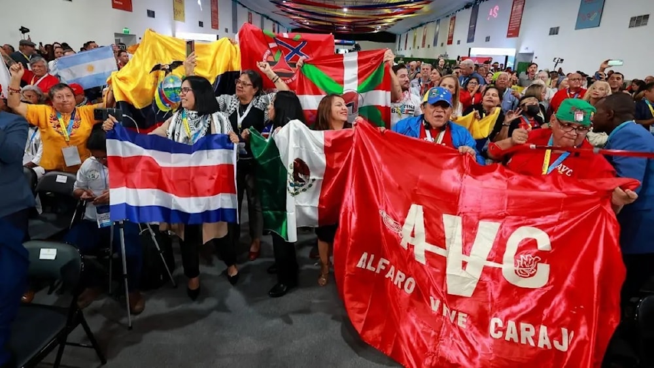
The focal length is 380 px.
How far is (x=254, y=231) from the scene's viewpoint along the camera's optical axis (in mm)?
3770

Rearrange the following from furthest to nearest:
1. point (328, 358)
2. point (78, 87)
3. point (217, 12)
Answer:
point (217, 12) > point (78, 87) > point (328, 358)

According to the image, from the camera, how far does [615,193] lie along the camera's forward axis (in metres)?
1.92

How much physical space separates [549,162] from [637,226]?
64 cm

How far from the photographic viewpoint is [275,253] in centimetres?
313

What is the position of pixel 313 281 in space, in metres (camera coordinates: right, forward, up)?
(-0.12, 3.43, -0.88)

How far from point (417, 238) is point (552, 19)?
14.6 meters

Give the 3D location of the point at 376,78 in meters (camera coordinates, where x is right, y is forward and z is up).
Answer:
(0.50, 3.80, 1.06)

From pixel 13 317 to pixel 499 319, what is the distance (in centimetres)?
246

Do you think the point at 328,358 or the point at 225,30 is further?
the point at 225,30

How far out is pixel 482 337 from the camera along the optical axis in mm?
2070

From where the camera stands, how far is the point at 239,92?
3.61m

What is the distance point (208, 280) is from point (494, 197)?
8.12 ft

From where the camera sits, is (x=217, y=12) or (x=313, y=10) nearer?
(x=217, y=12)

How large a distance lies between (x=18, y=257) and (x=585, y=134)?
316 centimetres

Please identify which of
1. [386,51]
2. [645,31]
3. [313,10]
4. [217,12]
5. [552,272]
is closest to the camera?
[552,272]

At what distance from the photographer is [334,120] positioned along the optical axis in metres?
3.13

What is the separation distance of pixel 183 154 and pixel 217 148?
0.79 feet

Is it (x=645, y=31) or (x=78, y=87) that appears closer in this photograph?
(x=78, y=87)

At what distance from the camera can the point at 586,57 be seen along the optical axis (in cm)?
1140

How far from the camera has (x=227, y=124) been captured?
3023mm

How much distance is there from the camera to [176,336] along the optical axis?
8.68 feet

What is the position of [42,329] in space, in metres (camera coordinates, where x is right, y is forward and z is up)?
(-1.48, 1.97, -0.76)
